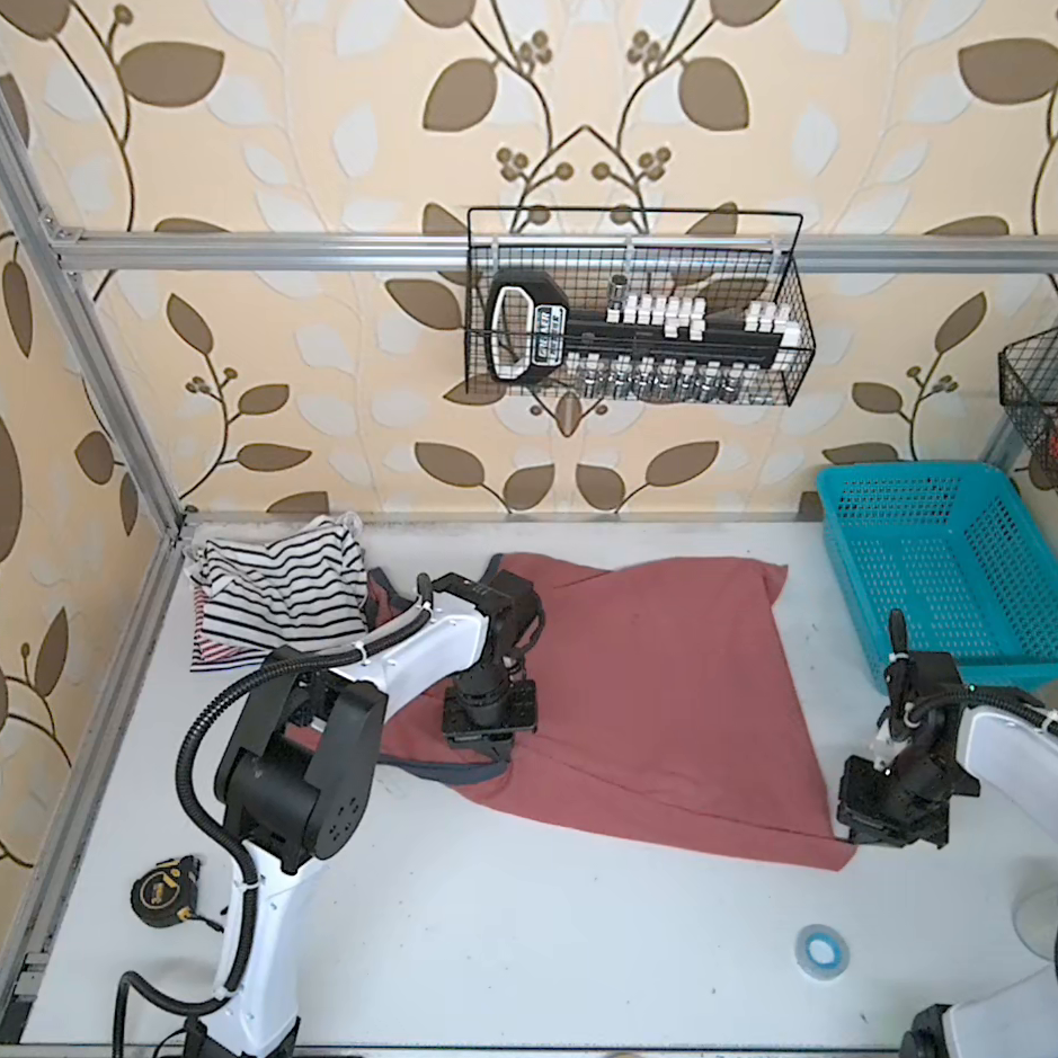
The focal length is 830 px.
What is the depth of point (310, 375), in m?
1.077
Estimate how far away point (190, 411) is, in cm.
112.1
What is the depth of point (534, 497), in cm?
124.0
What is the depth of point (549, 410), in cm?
112.0
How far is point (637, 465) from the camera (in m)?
1.198
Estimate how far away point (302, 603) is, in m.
1.064
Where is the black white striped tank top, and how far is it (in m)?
(267, 597), 1.050 m
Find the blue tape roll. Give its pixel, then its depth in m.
(823, 954), 0.842 m
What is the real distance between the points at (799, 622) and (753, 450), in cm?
25.4
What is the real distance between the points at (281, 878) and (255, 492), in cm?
77.7
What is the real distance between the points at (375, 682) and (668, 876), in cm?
47.4
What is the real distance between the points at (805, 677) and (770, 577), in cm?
15.9
